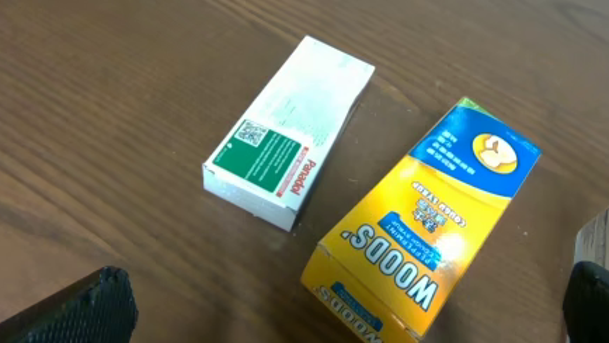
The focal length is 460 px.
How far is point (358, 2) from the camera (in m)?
0.385
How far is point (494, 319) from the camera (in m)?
0.237
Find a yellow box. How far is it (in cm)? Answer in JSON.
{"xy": [393, 257], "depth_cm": 19.8}
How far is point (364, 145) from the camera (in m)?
0.288
